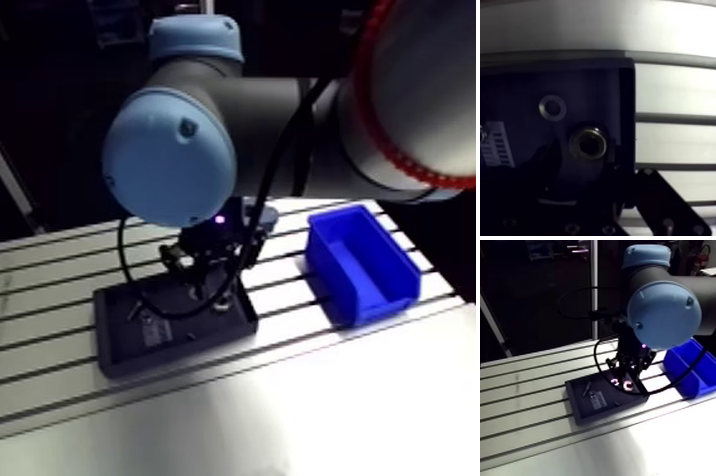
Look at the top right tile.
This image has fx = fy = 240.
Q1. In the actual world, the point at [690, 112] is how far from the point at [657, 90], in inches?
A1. Around 1.3in

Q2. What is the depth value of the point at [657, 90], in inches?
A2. Around 7.3in

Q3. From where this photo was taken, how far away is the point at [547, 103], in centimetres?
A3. Around 19.2cm

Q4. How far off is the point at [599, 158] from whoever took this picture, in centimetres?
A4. Around 20.0cm

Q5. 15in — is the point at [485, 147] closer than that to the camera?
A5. Yep

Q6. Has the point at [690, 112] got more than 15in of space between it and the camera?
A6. Nope

